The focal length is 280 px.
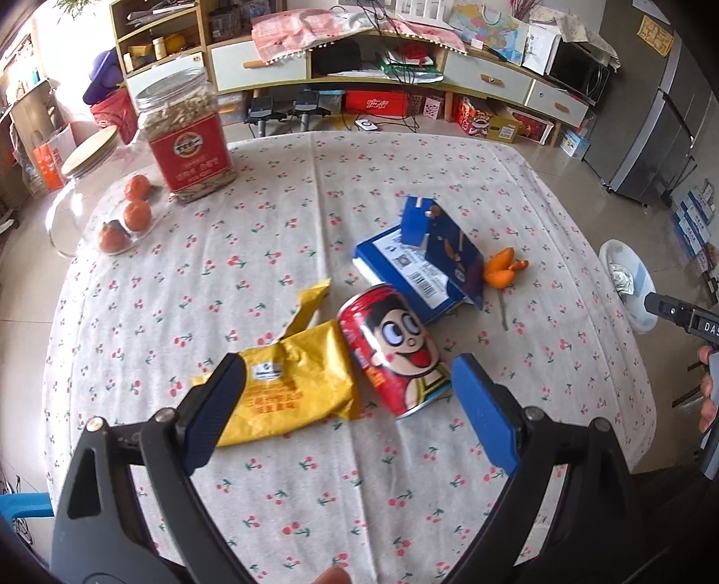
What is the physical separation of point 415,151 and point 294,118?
80.5 centimetres

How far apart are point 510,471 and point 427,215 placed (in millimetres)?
200

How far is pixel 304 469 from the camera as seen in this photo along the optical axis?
0.161m

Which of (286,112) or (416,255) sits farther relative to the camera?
(286,112)

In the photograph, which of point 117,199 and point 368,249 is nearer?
point 368,249

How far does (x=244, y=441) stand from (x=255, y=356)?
0.206ft

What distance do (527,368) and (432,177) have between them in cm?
25.8

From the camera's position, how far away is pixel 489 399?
0.252 feet

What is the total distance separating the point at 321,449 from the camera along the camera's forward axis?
0.555 feet

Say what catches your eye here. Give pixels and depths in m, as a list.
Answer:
- table [314,189]: 0.300 m
- smooth red can [396,354]: 0.166 m
- crinkly yellow wrapper [292,382]: 0.185 m

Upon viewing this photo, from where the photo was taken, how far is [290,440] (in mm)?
171

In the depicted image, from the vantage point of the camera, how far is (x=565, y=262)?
0.902ft

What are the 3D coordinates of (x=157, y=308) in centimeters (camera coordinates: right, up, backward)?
(-18.1, -2.5, -21.8)

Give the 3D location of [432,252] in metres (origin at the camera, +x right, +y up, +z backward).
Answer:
(0.066, 0.023, -0.206)

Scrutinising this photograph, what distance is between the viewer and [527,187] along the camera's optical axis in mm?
348

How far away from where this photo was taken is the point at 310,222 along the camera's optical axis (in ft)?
0.899

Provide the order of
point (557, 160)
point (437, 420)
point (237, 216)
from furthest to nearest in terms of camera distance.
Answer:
point (557, 160) → point (237, 216) → point (437, 420)

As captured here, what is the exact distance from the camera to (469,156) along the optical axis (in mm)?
372
